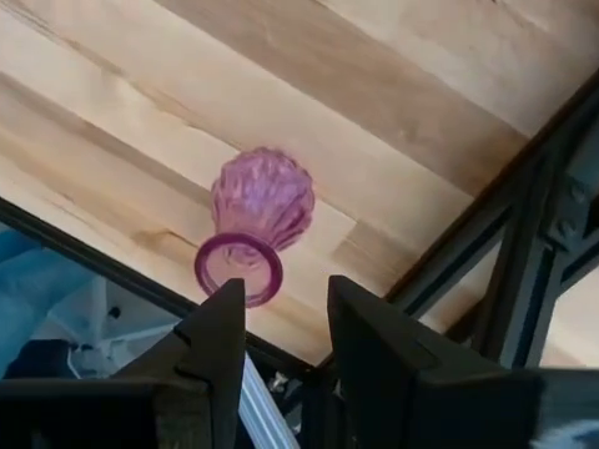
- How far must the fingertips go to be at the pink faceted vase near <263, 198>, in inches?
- I'd put it at 4.0 in.
